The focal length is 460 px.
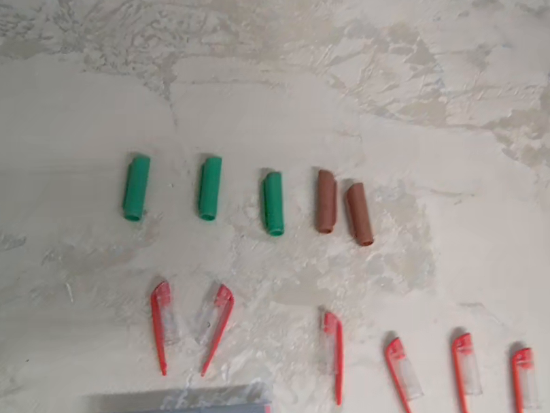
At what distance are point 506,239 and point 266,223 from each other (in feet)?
0.573

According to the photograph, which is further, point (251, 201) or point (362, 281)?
point (251, 201)

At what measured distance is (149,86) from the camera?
0.354 meters

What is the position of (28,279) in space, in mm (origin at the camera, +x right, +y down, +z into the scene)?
(-147, 42, 287)

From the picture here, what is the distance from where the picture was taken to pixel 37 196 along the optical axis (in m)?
0.310

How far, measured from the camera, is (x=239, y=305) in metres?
0.287

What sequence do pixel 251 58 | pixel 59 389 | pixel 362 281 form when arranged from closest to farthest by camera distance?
pixel 59 389
pixel 362 281
pixel 251 58

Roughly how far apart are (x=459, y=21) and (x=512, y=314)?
25.3 centimetres

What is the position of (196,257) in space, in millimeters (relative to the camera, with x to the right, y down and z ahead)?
(-49, 32, 299)

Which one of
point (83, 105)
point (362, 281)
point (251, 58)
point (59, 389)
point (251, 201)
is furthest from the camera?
point (251, 58)

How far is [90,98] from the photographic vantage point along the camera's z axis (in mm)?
346

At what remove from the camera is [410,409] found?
26.6 centimetres

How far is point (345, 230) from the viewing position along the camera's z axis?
0.313 m

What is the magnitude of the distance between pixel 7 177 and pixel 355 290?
0.780ft

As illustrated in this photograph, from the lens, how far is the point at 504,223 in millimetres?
324

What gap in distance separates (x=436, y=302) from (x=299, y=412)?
4.43 inches

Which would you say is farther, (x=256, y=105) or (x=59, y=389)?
(x=256, y=105)

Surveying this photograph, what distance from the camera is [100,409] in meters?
0.257

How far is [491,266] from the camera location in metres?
0.309

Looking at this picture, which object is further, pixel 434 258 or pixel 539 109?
pixel 539 109

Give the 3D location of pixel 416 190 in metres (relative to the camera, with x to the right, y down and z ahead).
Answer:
(0.106, -0.011, 0.331)

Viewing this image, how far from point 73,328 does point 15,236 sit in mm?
69
